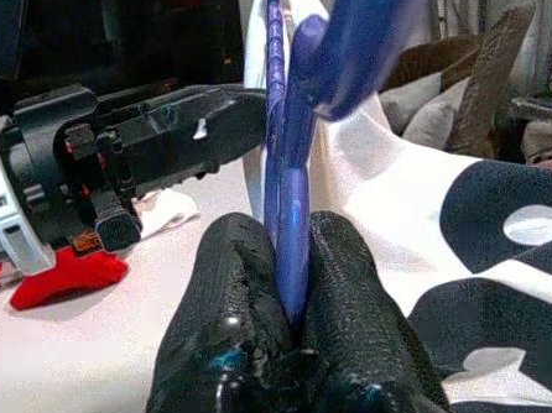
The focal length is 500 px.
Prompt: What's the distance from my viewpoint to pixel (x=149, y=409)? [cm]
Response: I'd say 6.2 cm.

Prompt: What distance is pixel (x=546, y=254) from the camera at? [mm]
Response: Looks like 191 mm.

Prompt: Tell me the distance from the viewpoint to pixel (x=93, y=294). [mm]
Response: 502 mm from the camera.

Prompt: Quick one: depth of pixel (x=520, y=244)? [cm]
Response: It's roughly 20.5 cm from the lens.

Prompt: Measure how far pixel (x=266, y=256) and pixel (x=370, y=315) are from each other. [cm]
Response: About 1.9 cm, straight-line.

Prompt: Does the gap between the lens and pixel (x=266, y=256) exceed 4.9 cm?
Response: Yes

